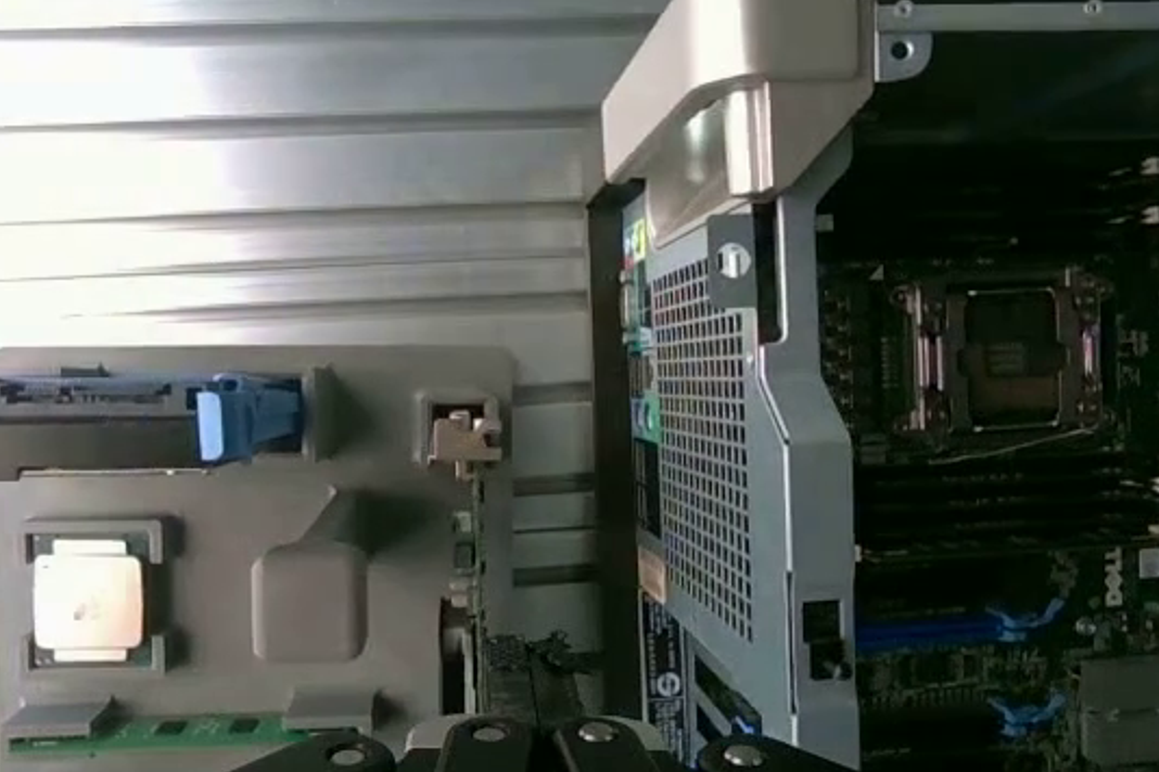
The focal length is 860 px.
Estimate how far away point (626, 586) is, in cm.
36.2
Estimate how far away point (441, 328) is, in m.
0.370
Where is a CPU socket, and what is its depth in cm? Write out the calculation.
Position in the image: (999, 341)
Opposite edges: (907, 357), (1100, 354)
Span in pixels = √((1100 − 907)² + (357 − 354)²) = 193 px
Real span ≈ 8.6 cm
Distance = focal length × real span / span in pixels = 860 × 8.6 / 193 = 38.3 cm
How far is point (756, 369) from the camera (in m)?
0.223
